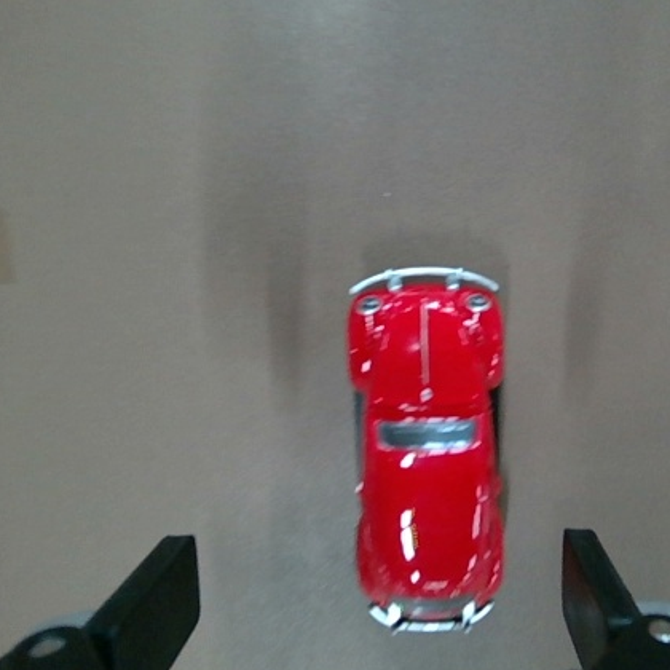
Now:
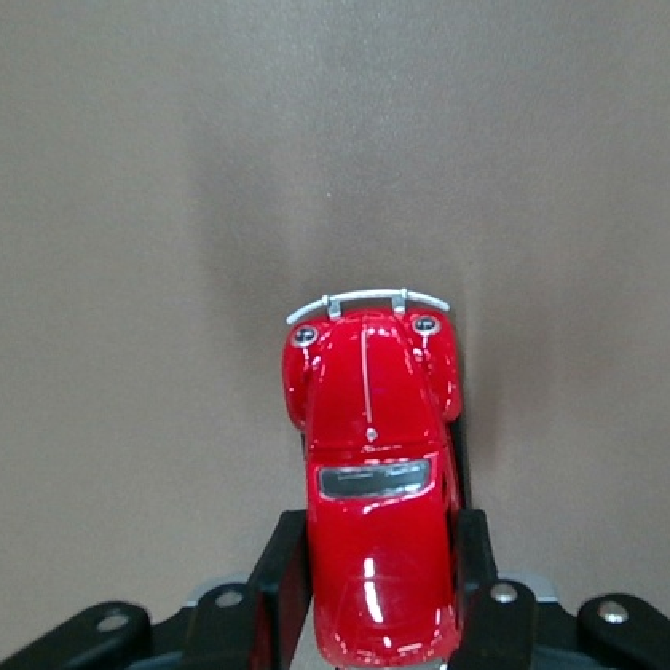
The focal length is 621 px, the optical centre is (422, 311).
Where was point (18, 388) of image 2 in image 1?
[89, 341]
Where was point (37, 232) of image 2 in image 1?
[120, 202]
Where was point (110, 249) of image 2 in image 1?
[186, 224]
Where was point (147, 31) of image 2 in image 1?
[238, 30]
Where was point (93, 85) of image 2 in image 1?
[184, 74]
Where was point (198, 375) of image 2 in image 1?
[254, 343]
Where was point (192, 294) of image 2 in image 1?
[256, 270]
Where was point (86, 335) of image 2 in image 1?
[156, 299]
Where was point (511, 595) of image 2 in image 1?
on the gripper
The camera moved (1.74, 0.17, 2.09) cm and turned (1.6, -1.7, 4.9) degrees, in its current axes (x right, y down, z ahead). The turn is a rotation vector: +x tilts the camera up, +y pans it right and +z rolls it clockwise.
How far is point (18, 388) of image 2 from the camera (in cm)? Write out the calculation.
In image 1: (89, 341)
Lens distortion: small
With the camera's turn undone = (89, 341) rotated by (-1.6, 1.7, -4.9) degrees = (116, 385)
Parallax in x = 116 - 18 = 98 px
Pixels from centre = 116 - 422 = -306 px
Depth = (focal length · move right - pixels from centre · move ahead) / parallax = (621 · 1.74 - (-306) · 2.09) / 98 = (1080.54 - (-639.54)) / 98 = 1720.08 / 98 = 17.6 cm
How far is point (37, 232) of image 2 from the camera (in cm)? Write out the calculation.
In image 1: (120, 202)
Lens distortion: small
With the camera's turn undone = (120, 202) rotated by (-1.6, 1.7, -4.9) degrees = (136, 246)
Parallax in x = 136 - 37 = 99 px
Pixels from centre = 136 - 422 = -286 px
Depth = (focal length · move right - pixels from centre · move ahead) / parallax = (621 · 1.74 - (-286) · 2.09) / 99 = (1080.54 - (-597.74)) / 99 = 1678.28 / 99 = 17.0 cm
